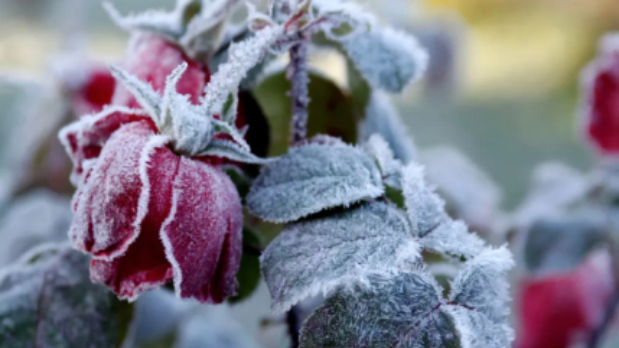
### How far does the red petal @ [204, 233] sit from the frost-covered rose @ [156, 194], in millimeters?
Approximately 15 mm.

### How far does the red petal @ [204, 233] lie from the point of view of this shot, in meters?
Close to 0.299 m.

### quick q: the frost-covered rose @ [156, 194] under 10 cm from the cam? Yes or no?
No.

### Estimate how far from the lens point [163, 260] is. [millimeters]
It's about 301 mm away.

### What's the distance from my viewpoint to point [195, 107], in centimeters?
Its depth is about 30.5 cm.

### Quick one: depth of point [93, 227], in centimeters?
Maybe 29.5 cm.

